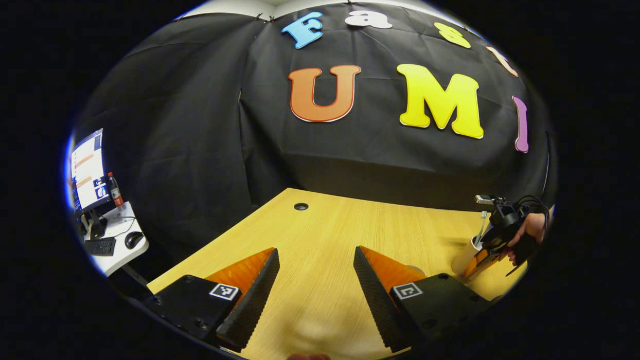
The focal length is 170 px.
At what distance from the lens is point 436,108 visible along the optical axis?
412 mm

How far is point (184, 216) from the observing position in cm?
49.0

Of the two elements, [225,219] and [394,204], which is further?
[225,219]

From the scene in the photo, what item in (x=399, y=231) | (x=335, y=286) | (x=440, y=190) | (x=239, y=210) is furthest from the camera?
(x=239, y=210)

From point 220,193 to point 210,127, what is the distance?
32.7 cm

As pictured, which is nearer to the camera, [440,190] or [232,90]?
[440,190]

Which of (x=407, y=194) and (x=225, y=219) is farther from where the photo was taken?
(x=225, y=219)

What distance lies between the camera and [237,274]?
87mm

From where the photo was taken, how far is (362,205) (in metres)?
0.535

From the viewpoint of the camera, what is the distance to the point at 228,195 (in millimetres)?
651

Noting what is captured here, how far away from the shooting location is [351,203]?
550 mm

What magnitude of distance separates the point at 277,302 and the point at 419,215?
49.1 cm

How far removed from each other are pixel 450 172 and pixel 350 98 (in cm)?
47.5

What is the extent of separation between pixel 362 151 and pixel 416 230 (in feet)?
1.140

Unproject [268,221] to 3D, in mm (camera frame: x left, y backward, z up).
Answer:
(143, -425, -133)

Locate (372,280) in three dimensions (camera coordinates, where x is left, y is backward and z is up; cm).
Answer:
(-3.5, -8.6, -7.6)

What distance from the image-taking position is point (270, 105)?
600 millimetres

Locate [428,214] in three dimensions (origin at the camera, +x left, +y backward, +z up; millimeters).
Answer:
(-370, -453, -133)

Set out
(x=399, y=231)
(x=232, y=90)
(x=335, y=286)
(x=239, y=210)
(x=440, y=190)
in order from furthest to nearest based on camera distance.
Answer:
(x=239, y=210) > (x=232, y=90) > (x=440, y=190) > (x=399, y=231) > (x=335, y=286)

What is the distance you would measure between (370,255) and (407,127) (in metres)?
0.526

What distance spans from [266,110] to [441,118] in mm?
685

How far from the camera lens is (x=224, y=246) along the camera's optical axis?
0.995 feet

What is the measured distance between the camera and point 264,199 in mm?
745
